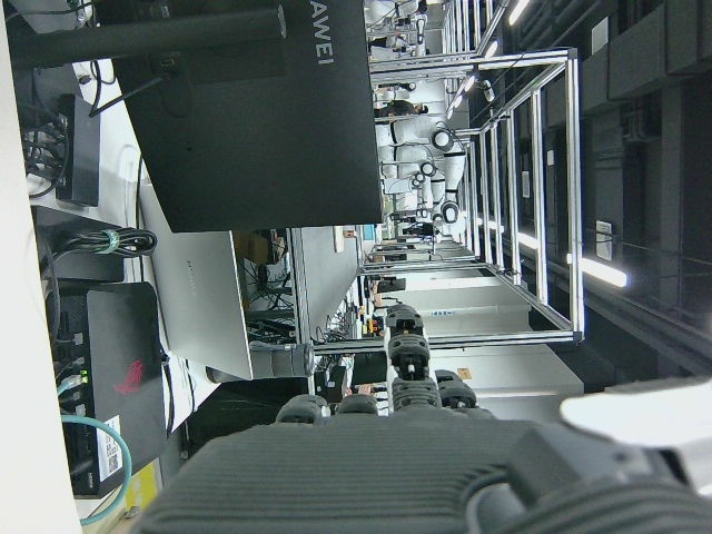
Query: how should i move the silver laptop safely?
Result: close the lid, unplug any cables, lift by the base
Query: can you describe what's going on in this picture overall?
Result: it's a sideways view of a big indoor workspace that looks like a robotics lab. up close there's a desk with electronics and cables, with a ribbed gray gripper part at the edge of the frame. farther back there are metal frames, white robot arms and long ceiling lights.
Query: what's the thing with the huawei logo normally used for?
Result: it's a screen for showing what's running on a computer.
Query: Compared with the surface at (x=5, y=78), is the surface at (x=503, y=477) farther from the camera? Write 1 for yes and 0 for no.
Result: 0
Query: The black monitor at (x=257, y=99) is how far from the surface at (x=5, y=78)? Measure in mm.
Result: approx. 264 mm
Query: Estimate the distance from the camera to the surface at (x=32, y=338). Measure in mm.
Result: approx. 509 mm
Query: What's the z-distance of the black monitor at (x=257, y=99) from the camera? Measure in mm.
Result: approx. 640 mm
